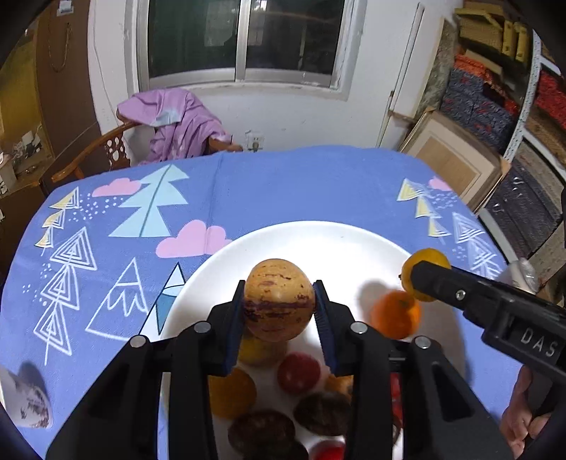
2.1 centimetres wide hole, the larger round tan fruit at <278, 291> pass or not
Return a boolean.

false

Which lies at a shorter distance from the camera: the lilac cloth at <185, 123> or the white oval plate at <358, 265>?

the white oval plate

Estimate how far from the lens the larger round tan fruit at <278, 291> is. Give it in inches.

about 3.8 inches

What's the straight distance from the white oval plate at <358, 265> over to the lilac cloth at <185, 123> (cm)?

about 76.0 centimetres

